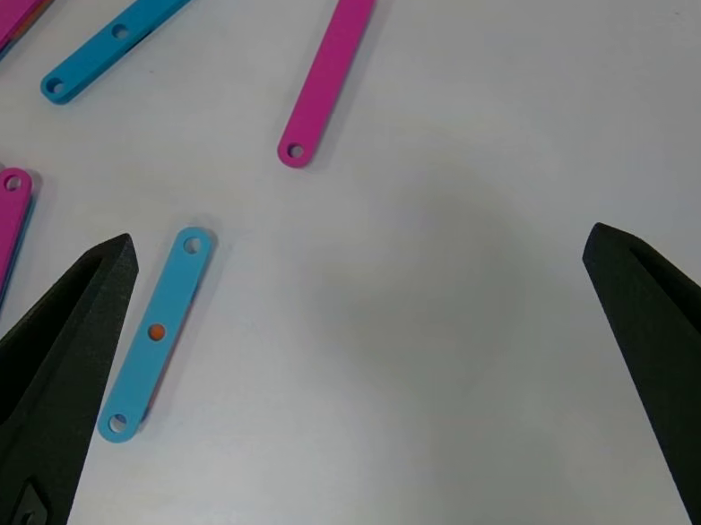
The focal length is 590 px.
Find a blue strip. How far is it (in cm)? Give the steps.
Position in the image: (146, 359)
Opposite edges: (111, 441), (202, 230)
Size in the image = √((202 − 111)² + (441 − 230)²) = 230 px
Physical size ≈ 11.9 cm
Depth = focal length × physical size ÷ size in the image = 590 × 11.9 ÷ 230 = 30.5 cm
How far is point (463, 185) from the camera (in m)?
0.335
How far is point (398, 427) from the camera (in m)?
0.309
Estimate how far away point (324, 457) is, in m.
0.306
